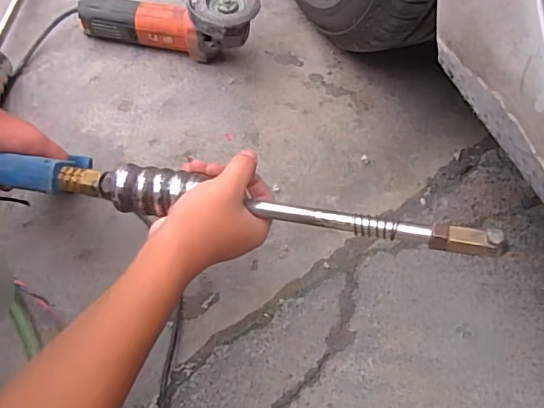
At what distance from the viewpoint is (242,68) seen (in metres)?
0.740

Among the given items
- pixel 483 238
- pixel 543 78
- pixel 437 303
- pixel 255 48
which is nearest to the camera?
pixel 543 78

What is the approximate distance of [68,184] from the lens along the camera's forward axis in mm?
459

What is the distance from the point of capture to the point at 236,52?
0.754 m

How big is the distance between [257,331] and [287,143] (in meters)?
0.275

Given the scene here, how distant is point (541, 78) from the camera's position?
1.016 feet

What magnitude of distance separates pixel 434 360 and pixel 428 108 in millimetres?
377

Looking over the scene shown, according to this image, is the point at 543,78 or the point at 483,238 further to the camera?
the point at 483,238

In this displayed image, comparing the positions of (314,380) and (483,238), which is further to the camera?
(314,380)

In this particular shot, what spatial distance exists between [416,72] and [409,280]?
350mm

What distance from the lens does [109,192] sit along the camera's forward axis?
1.441 ft

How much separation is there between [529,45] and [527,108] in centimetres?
4.4

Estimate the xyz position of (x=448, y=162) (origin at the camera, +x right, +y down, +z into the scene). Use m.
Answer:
(0.248, -0.058, 0.667)

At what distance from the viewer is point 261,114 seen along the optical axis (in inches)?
27.56

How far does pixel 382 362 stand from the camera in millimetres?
506

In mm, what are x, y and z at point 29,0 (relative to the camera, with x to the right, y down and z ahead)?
(-394, -330, 788)

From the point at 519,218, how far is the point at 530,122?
29.9 centimetres

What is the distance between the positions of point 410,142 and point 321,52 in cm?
20.6

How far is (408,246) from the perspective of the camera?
57.8cm

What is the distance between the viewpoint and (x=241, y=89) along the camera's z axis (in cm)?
72.4

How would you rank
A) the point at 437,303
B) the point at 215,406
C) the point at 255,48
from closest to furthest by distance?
the point at 215,406
the point at 437,303
the point at 255,48

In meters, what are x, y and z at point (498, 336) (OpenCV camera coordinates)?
(0.252, 0.148, 0.521)

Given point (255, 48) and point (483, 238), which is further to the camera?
point (255, 48)
